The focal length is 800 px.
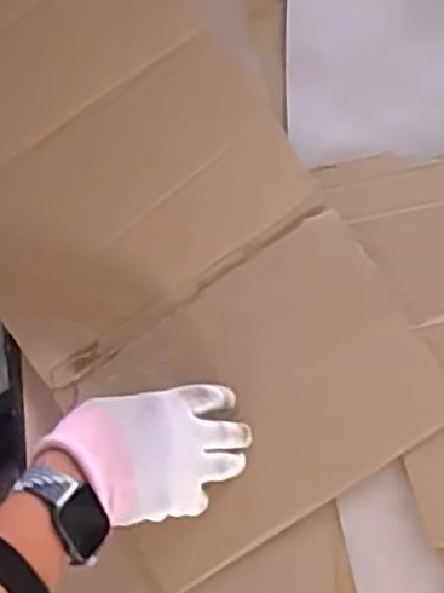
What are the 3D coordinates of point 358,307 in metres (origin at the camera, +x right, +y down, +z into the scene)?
(0.115, 0.008, 0.702)

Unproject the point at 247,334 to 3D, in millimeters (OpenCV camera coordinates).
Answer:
(20, 31, 686)

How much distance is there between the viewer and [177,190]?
2.205 ft

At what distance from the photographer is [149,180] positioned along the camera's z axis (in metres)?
0.666

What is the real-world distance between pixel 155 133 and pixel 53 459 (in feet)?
0.921

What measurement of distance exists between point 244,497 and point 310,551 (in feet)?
0.210

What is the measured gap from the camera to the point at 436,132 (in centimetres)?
74.0

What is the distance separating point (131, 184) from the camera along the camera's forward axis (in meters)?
0.663

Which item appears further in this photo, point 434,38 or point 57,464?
point 434,38

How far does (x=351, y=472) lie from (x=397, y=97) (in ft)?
1.126

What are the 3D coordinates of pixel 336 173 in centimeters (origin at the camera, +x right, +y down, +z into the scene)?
(10.2, -11.2, 72.7)

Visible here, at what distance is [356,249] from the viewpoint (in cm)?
71.0

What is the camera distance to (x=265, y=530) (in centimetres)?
65.3

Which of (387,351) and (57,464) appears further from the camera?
(387,351)

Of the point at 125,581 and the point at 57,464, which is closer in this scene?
the point at 57,464

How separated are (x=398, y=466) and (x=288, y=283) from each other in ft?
0.560

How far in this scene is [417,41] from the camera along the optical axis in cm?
77.2

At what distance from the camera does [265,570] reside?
64.8cm

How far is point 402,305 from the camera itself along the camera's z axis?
0.705 m

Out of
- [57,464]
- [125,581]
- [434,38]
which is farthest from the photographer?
[434,38]

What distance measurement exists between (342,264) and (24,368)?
0.286 meters

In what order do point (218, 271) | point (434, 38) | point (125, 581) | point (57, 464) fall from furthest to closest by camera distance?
point (434, 38), point (218, 271), point (125, 581), point (57, 464)

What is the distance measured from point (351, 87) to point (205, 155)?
0.179 metres
